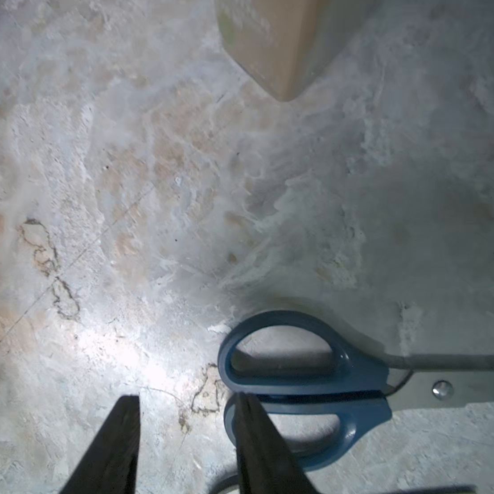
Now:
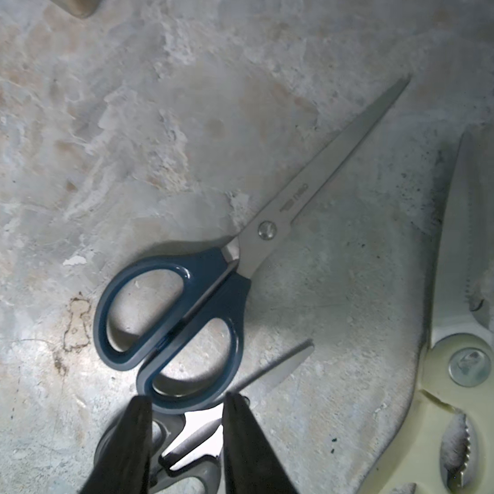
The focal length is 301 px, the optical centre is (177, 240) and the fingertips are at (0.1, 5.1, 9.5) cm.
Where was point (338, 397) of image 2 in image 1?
out of view
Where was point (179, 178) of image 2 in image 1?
[349, 276]
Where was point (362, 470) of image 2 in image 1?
out of view
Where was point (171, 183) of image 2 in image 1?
[339, 279]
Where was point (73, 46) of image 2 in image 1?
[264, 125]
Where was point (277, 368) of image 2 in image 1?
out of view
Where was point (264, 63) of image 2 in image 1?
[471, 182]
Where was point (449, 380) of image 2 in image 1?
out of view
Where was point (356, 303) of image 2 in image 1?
out of view
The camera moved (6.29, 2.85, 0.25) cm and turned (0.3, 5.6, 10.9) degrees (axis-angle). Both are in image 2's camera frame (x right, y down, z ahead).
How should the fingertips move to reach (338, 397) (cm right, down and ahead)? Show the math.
Match in image 1: out of view, so can't triangulate
Estimated depth ≈ 13.8 cm
Right of the camera ≈ 7.4 cm
Down from the camera ≈ 6.7 cm
From the fingertips = (right, down, depth) − fingertips = (7.4, 6.7, 13.8) − (0.1, 5.1, 9.5) = (7.3, 1.6, 4.3) cm
Would the fingertips close on that exact spot? no
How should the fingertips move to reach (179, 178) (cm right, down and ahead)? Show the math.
Match in image 1: (349, 276)
Lens distortion: small
Without the rotation = (349, 276) rotated by (-0.3, -5.6, -10.9) degrees = (316, 247)
Disparity in x = 316 − 179 = 137 px
Pixels from centre = 316 − 177 = 139 px
Depth = (focal length × move right − pixels from centre × move ahead) ÷ disparity = (301 × 6.29 − 139 × 0.25) ÷ 137 = (1893.29 − 34.75) ÷ 137 = 1858.54 ÷ 137 = 13.6 cm
Right of the camera ≈ 0.1 cm
Down from the camera ≈ -2.6 cm
From the fingertips = (right, down, depth) − fingertips = (0.1, -2.6, 13.6) − (0.1, 5.1, 9.5) = (0.0, -7.7, 4.1) cm
Would the fingertips close on that exact spot? no
